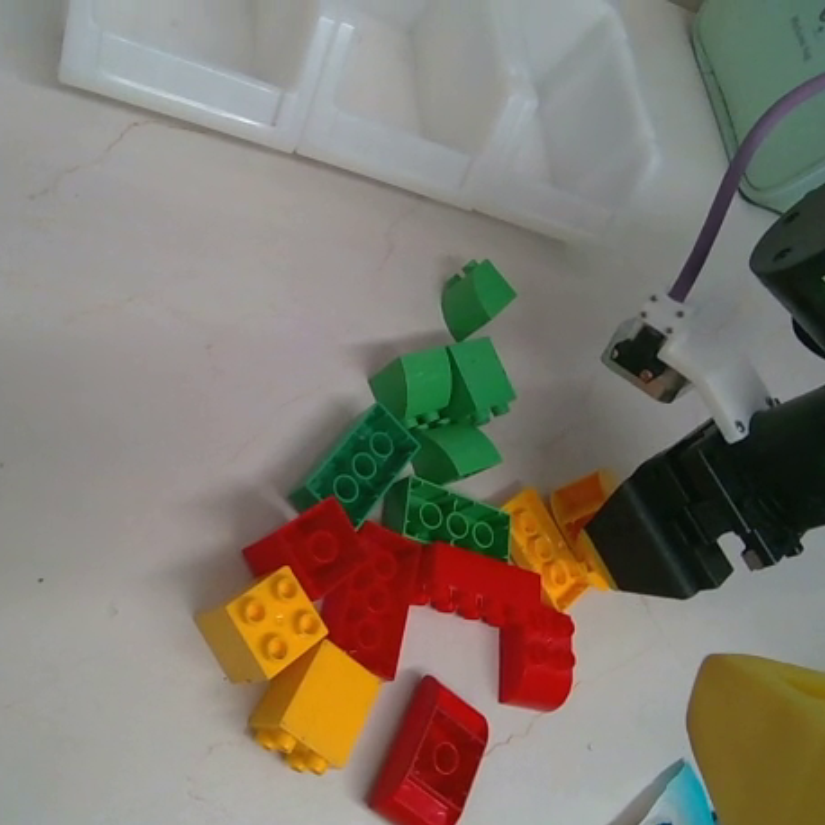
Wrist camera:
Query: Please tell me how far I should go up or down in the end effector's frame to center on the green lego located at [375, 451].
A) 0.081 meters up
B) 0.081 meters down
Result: B
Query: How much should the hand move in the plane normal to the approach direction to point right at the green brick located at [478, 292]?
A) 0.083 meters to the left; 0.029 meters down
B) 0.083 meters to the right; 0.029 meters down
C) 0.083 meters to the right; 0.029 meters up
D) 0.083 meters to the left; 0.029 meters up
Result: B
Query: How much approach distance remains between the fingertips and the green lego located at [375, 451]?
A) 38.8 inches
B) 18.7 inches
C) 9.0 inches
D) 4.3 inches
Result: C
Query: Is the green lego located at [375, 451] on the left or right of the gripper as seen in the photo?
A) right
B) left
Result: A
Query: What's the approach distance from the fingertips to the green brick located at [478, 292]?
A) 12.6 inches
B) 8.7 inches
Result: A
